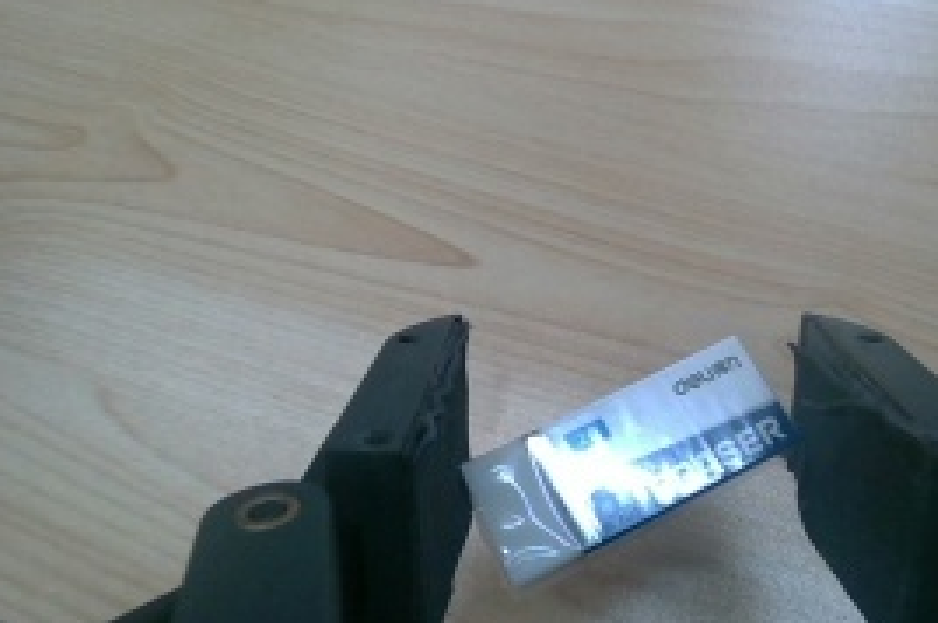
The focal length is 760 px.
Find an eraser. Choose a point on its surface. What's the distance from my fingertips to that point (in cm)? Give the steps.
Where the fingertips would meet: at (625, 376), depth ≈ 11.2 cm
Eraser: at (631, 460), depth ≈ 9.2 cm
Ahead = object depth - fingertip depth = 9.2 - 11.2 = -2.0 cm
Right of the fingertips ≈ -0.1 cm
Down from the fingertips ≈ 0.9 cm
Total distance = √(ahead² + right² + down²) = √((-2.0)² + (-0.1)² + 0.9²) = 2.2 cm
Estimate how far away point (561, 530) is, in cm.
8.8
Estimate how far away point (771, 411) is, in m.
0.096
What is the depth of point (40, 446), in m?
0.139
